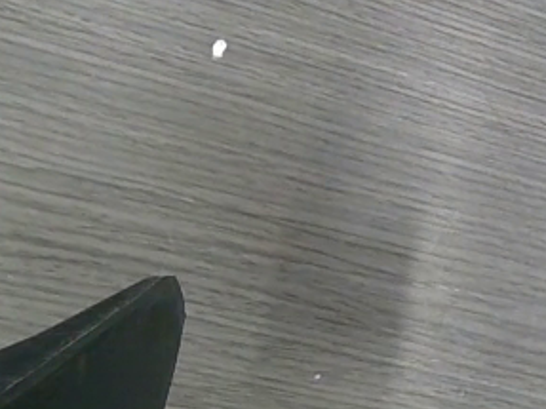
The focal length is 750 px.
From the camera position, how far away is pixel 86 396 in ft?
0.374

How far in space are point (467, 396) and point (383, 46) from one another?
10.8 centimetres

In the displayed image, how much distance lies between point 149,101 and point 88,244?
0.137 feet

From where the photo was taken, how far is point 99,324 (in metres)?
0.123

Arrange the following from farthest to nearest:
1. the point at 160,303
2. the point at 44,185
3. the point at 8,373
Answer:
the point at 44,185 > the point at 160,303 > the point at 8,373

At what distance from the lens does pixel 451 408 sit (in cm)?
21.9

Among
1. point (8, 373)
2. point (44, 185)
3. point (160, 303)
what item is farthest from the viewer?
point (44, 185)

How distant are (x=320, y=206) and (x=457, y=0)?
7.4cm

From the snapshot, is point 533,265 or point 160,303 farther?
point 533,265

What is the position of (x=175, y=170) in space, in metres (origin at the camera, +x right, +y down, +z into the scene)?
(-0.026, -0.009, 0.212)

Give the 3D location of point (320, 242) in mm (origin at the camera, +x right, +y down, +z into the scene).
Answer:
(14, 11, 216)

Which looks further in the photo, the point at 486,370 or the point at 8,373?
the point at 486,370

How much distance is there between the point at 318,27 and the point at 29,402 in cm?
14.5

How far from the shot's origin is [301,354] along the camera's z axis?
21.6 cm

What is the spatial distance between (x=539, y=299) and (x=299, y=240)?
0.077 metres

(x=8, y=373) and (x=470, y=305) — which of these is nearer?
(x=8, y=373)

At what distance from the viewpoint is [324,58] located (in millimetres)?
215

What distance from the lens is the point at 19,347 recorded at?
0.373 feet

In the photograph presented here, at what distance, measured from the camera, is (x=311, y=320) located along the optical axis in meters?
0.216

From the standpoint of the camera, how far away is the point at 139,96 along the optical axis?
0.211 metres

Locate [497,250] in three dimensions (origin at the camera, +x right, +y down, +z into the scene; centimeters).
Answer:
(6.8, 1.4, 22.0)

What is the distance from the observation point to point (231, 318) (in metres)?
0.214

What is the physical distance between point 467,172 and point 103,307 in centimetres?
12.4
